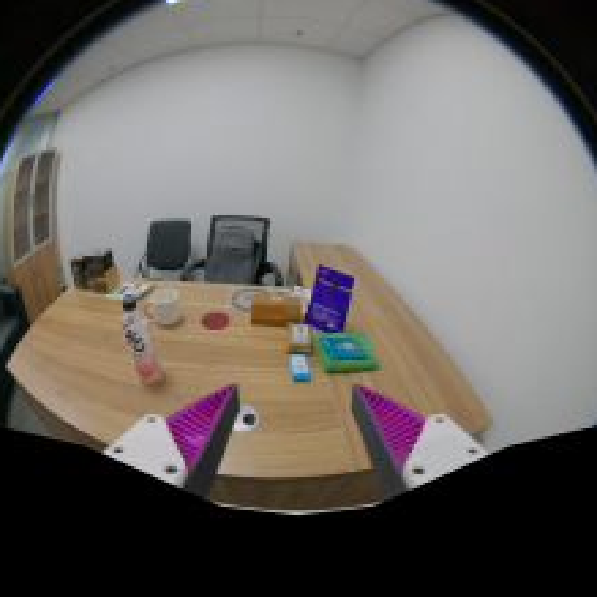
point-to-point distance point <309, 110>–the small pink cup at <164, 312>: 73.5 inches
the green book at <347, 350> behind the long wooden table at <252, 404> (depth): 6.1 inches
range to the pink label at <143, 342>: 15.5 inches
depth at point <118, 434>: 11.9 inches
